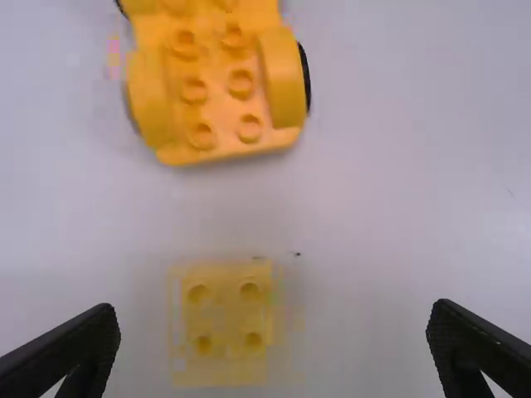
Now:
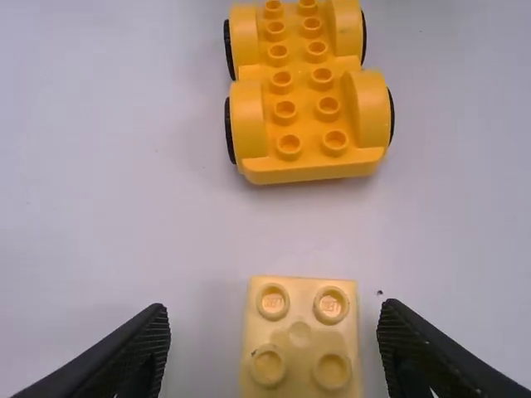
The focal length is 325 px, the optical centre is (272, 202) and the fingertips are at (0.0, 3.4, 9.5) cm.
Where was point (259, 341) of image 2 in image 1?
[189, 328]
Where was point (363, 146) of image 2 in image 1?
[279, 127]
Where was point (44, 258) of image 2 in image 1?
out of view
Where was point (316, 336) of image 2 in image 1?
[238, 318]
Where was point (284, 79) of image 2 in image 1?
[189, 40]
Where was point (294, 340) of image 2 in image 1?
[219, 323]
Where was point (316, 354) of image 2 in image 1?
[240, 334]
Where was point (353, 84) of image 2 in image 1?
[264, 57]
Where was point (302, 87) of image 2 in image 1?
[211, 49]
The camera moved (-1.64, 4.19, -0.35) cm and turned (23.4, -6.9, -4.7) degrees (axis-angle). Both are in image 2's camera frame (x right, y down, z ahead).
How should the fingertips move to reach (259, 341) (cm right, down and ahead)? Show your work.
In image 1: (189, 328)
Lens distortion: small
Corrected for the turn = (189, 328) rotated by (-23.4, 6.9, 4.7) degrees = (193, 506)
Parallax in y = 506 - 341 = 165 px
Pixels from centre = 506 - 202 = 304 px
Depth = (focal length * move down - pixels from centre * move ahead) / parallax = (325 * 4.19 - 304 * (-0.35)) / 165 = (1361.75 - (-106.4)) / 165 = 1468.15 / 165 = 8.9 cm
Right of the camera = (x - centre x) * depth / focal length = (259 - 272) * 8.9 / 325 = -0.4 cm
Down from the camera = (y - centre y) * depth / focal length = (341 - 202) * 8.9 / 325 = 3.8 cm
From the fingertips = (right, down, depth) - fingertips = (-0.4, 3.8, 8.9) - (0.0, 3.4, 9.5) = (-0.4, 0.4, -0.6) cm
Between the fingers? yes
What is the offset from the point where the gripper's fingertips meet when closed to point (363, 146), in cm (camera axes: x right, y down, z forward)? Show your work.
In image 1: (279, 127)
Lens distortion: small
Corrected for the turn = (279, 127) rotated by (-23.4, 6.9, 4.7) degrees = (319, 264)
Parallax in y = 264 - 146 = 118 px
Pixels from centre = 264 - 202 = 62 px
Depth = (focal length * move down - pixels from centre * move ahead) / parallax = (325 * 4.19 - 62 * (-0.35)) / 118 = (1361.75 - (-21.7)) / 118 = 1383.45 / 118 = 11.7 cm
Right of the camera = (x - centre x) * depth / focal length = (363 - 272) * 11.7 / 325 = 3.3 cm
Down from the camera = (y - centre y) * depth / focal length = (146 - 202) * 11.7 / 325 = -2.0 cm
From the fingertips = (right, down, depth) - fingertips = (3.3, -2.0, 11.7) - (0.0, 3.4, 9.5) = (3.3, -5.4, 2.2) cm
Between the fingers? no
